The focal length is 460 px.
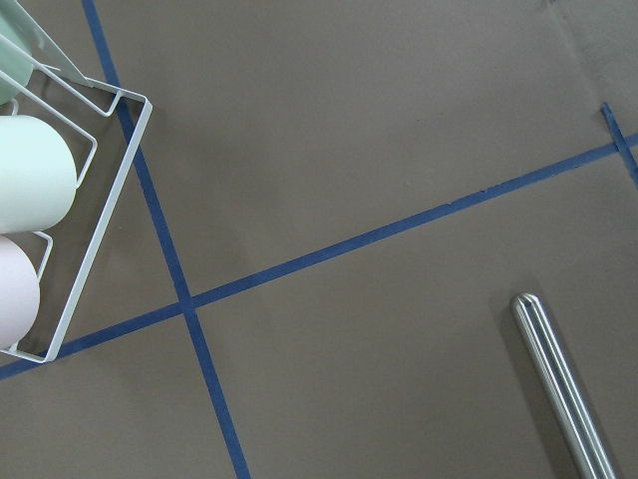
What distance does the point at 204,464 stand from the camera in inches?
13.96

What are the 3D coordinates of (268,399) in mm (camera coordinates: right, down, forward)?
(-40, 123, 364)

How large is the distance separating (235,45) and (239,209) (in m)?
0.15

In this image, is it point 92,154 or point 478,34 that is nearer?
point 92,154

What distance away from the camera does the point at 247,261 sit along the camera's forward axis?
37.9 cm

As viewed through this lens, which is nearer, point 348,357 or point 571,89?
point 348,357

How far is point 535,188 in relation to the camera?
1.305ft

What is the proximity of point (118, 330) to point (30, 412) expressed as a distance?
3.49 inches

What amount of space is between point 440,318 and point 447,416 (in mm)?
76

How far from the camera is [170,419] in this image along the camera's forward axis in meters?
0.36

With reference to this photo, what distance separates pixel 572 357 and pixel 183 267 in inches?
12.78

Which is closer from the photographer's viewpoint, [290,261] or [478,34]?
[290,261]

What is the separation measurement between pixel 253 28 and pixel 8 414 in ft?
1.23

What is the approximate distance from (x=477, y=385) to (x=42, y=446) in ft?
1.12

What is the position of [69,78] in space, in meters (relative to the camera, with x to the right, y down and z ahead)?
(-0.212, -0.139, 0.391)

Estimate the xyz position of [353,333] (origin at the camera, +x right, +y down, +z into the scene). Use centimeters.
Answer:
(2.7, 7.4, 37.4)

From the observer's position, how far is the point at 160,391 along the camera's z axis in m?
0.36

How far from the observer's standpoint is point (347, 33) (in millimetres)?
414

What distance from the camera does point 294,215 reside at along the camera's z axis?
0.39 meters

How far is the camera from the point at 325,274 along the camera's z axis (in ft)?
1.25

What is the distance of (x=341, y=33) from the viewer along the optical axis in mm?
413
